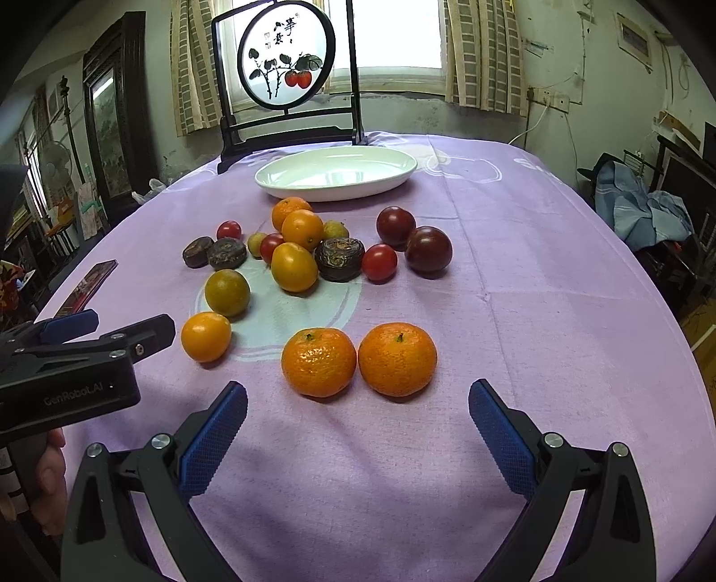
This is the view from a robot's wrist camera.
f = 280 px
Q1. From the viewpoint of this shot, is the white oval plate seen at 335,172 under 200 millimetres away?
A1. no

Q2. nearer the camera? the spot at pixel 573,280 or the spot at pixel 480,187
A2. Pretty sure it's the spot at pixel 573,280.

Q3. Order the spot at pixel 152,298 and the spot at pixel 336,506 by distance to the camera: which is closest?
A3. The spot at pixel 336,506 is in front.

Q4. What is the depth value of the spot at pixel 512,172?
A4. I'd say 422 millimetres.

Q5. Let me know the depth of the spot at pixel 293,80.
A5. Roughly 456 millimetres.

